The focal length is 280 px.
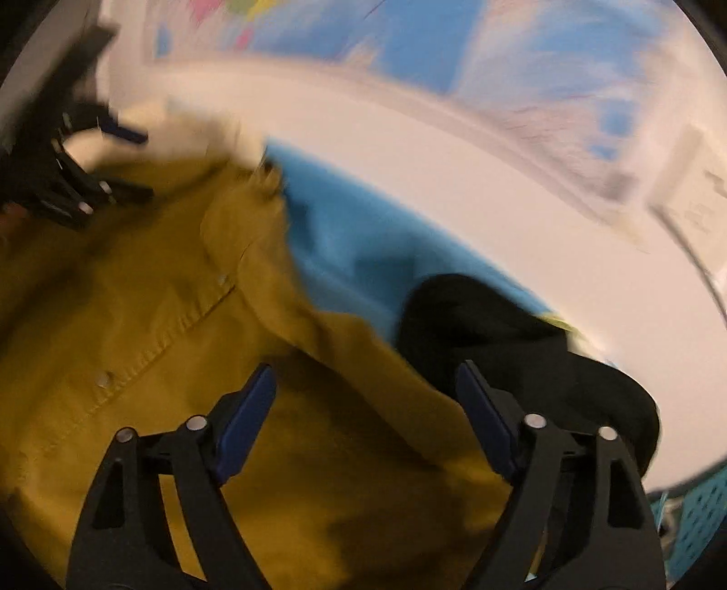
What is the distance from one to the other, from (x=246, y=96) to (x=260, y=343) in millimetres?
303

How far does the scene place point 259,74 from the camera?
23.2 centimetres

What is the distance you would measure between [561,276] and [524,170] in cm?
9.2

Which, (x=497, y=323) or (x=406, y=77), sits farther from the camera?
(x=497, y=323)

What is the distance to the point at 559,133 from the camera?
0.130 meters

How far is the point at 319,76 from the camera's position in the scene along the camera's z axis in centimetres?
20.2

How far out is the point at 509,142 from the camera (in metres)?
0.157

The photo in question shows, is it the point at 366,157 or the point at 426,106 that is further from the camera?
the point at 366,157

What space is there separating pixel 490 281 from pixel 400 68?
19.9 cm

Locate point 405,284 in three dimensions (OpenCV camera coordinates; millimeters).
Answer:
(44, -10, 271)

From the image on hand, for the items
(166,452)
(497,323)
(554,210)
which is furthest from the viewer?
(497,323)

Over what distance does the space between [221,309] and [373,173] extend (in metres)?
0.179

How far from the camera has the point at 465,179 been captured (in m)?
0.194

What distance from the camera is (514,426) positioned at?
0.070 m

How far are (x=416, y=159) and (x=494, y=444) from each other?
0.691ft

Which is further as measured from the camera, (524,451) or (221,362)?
(221,362)

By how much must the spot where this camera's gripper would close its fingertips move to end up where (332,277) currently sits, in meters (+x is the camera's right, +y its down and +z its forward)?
(-0.030, -0.053, 0.145)

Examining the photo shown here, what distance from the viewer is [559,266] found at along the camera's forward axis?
184 mm

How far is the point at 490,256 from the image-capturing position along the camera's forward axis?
21.9cm

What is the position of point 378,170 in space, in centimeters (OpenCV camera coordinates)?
(1.6, -11.3, 23.5)

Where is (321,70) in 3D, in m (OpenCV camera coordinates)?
(-0.037, -0.212, 0.197)

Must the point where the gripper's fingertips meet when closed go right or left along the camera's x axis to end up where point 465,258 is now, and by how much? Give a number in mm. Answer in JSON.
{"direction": "right", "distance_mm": 92}

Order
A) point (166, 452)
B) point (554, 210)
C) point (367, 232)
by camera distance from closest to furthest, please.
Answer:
point (166, 452)
point (554, 210)
point (367, 232)

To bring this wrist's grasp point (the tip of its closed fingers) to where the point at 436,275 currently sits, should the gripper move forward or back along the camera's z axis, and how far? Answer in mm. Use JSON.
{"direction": "forward", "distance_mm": 127}

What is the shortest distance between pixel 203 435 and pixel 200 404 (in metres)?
0.116

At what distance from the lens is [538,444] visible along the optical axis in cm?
5.9

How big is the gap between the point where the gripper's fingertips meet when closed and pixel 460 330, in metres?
0.114
